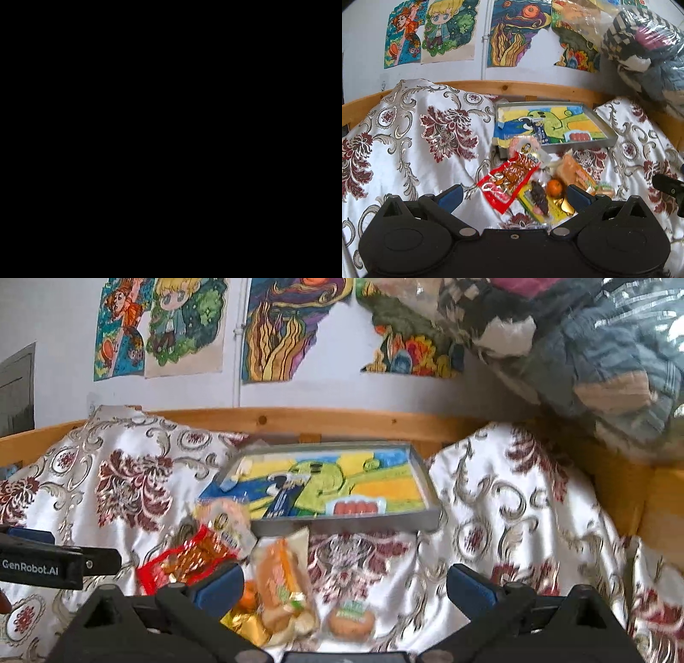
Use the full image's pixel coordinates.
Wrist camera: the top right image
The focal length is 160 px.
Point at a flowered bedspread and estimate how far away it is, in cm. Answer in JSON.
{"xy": [406, 133], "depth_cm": 30.3}
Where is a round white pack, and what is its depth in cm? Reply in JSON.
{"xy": [526, 147], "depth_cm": 35.4}
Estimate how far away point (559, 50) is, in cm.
59.4
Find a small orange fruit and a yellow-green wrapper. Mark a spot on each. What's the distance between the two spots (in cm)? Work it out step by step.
Small orange fruit: at (554, 187), depth ≈ 31.8 cm
Yellow-green wrapper: at (528, 200), depth ≈ 29.6 cm
Offset in the image plane ≈ 5.9 cm
Depth offset = 31.8 - 29.6 = 2.2 cm
Straight-line distance = √(offset in the image plane² + depth offset²) = √(5.9² + 2.2²) = 6.3 cm
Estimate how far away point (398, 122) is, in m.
0.308
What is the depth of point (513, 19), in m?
0.521
